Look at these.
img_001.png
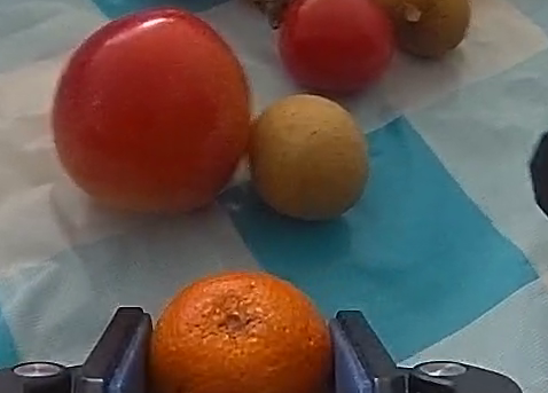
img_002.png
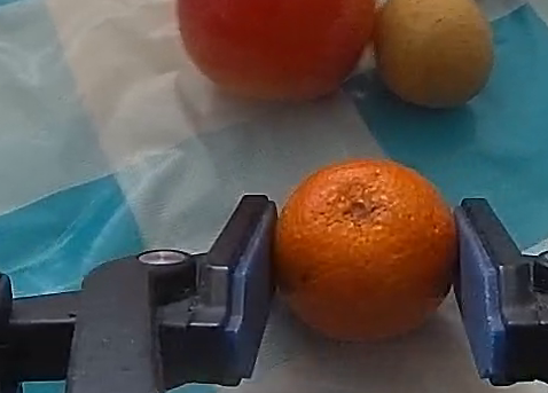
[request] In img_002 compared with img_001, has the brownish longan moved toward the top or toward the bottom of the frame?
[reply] toward the top
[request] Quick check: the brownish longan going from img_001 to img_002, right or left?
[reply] right
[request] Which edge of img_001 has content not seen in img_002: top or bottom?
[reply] top
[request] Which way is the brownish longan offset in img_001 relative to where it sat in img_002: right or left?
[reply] left
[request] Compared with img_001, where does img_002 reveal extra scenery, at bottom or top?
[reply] bottom
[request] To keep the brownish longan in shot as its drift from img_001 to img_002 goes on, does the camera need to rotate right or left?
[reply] right
